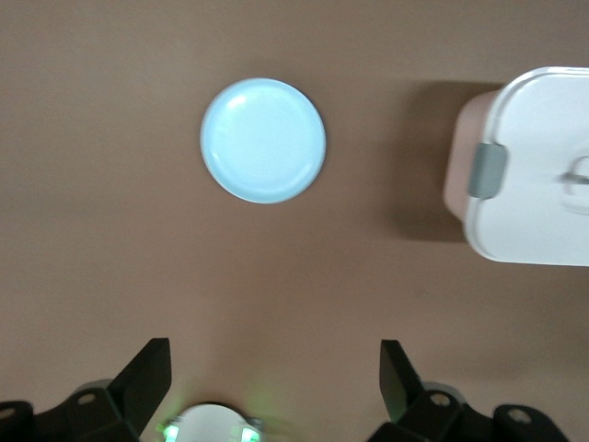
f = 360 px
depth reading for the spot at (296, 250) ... 24.4 inches
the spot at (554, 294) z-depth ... 26.0 inches
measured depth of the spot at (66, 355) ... 26.7 inches
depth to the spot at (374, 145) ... 22.3 inches
